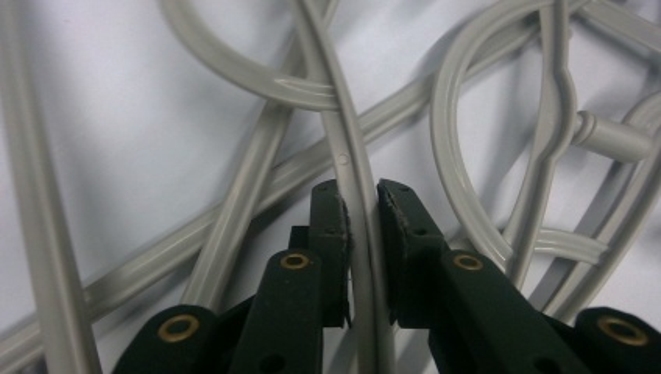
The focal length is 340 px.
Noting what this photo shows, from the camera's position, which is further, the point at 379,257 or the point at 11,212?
the point at 11,212

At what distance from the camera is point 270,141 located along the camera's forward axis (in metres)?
0.106

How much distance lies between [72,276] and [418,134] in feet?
0.415

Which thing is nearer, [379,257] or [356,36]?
[379,257]

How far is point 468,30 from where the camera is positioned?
0.138 m

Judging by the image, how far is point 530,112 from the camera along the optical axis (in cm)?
15.0

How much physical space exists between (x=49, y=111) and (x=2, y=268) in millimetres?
59

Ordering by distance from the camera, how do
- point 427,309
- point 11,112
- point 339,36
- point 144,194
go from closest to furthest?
1. point 427,309
2. point 11,112
3. point 144,194
4. point 339,36

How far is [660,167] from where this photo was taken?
133mm

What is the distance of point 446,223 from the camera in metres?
0.120

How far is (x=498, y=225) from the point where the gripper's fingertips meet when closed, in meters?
0.052

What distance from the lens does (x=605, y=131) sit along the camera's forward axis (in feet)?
0.361

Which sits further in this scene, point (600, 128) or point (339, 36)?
point (339, 36)

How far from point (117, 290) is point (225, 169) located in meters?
0.054

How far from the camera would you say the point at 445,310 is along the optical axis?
65 millimetres

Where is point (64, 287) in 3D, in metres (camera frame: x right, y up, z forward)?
(-0.069, -0.026, 0.087)

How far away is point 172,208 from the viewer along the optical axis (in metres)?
0.125

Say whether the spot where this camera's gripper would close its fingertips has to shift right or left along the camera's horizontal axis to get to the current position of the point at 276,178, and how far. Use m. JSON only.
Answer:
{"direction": "left", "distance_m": 0.027}

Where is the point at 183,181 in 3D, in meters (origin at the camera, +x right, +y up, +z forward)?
(-0.056, 0.002, 0.128)

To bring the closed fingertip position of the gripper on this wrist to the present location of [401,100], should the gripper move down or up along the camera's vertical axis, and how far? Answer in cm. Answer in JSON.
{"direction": "up", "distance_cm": 4.2}

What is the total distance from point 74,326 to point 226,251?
0.130ft

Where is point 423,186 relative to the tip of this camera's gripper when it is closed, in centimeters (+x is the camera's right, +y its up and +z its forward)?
(2.7, 0.8, 2.2)

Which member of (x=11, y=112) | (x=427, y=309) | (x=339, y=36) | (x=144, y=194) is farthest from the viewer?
(x=339, y=36)

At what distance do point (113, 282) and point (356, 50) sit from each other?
0.127m

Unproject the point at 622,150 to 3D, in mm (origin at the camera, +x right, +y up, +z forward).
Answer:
(100, 13, 115)

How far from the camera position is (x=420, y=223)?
3.12 inches
